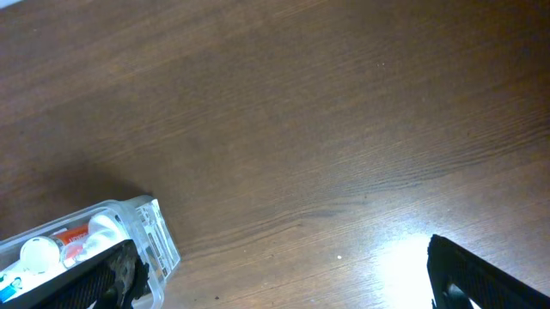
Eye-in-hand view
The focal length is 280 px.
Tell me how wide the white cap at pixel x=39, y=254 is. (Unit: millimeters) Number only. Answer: 36
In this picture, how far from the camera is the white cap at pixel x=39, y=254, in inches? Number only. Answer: 9.8
